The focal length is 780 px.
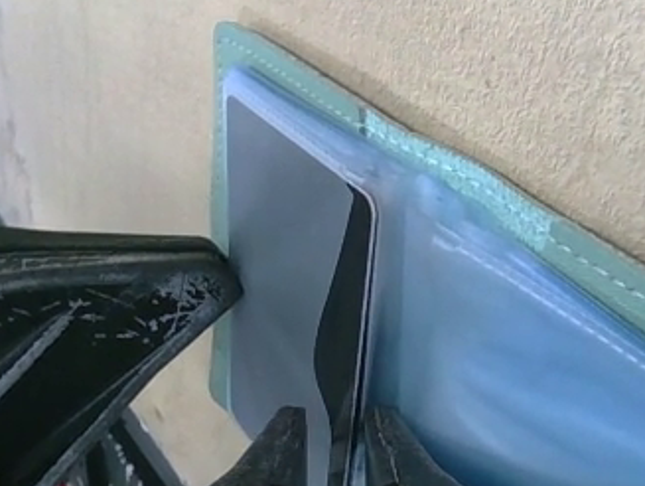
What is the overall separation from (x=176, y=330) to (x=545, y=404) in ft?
0.30

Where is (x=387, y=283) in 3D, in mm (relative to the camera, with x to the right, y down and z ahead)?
(12, 8, 141)

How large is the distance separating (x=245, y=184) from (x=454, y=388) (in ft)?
0.23

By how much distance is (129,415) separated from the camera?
34.0 centimetres

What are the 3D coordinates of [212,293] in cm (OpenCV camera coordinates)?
(-2.5, 1.2, 17.6)

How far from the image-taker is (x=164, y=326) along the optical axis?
173mm

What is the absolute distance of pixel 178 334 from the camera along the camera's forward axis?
175mm

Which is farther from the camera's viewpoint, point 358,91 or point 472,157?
point 358,91

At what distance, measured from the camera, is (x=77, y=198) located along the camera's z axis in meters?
0.34

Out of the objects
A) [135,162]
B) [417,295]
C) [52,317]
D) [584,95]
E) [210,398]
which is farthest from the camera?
[135,162]

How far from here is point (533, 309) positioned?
4.39 inches

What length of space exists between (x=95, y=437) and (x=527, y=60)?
0.402 feet

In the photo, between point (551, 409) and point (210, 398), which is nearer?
point (551, 409)

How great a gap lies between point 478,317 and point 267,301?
0.214ft

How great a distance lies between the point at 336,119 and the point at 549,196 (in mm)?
53

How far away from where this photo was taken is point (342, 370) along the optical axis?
0.15m

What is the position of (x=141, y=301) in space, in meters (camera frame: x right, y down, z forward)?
(-0.039, 0.013, 0.169)

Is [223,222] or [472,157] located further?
[223,222]

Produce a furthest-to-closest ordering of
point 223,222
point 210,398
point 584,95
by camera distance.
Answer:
point 210,398 > point 223,222 > point 584,95

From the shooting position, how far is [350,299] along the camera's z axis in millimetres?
147

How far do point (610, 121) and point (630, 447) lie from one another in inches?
1.66

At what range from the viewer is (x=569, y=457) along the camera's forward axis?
109 mm

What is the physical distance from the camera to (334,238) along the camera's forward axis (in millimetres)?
149
